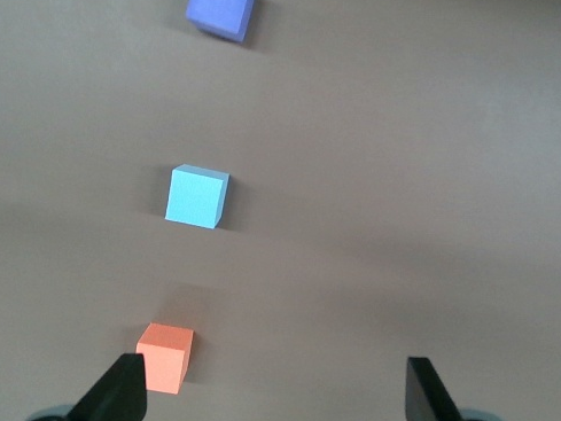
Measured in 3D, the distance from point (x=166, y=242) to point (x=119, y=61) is 23.7 cm.
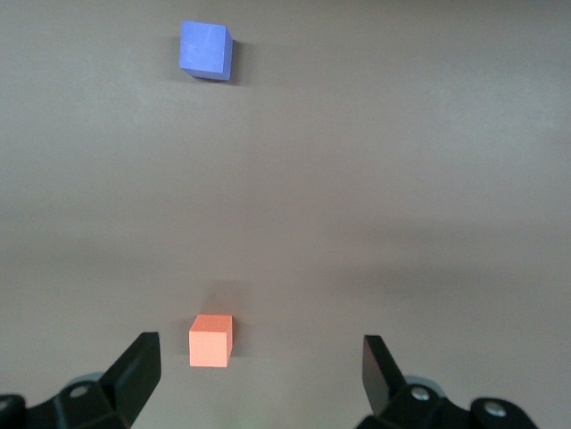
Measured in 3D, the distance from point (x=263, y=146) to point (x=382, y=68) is 21.8 cm.
